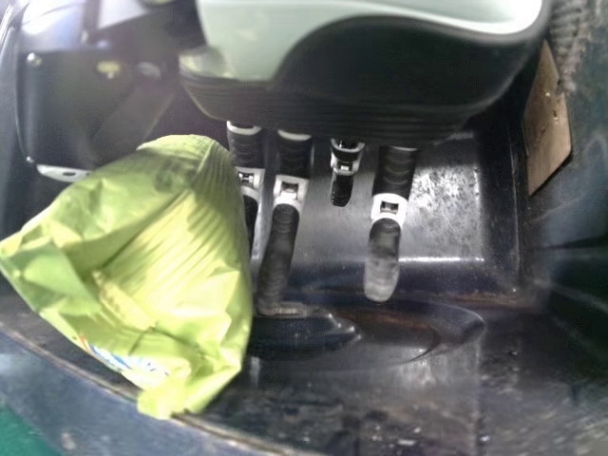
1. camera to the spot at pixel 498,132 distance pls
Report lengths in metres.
about 0.302 m
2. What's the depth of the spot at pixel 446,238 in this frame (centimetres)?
about 33.0 cm
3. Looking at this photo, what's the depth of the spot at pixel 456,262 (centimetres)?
about 32.3 cm
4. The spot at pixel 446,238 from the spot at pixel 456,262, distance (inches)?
about 1.0 in
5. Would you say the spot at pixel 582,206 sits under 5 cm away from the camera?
no
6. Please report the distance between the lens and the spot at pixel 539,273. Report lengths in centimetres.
about 21.0 cm
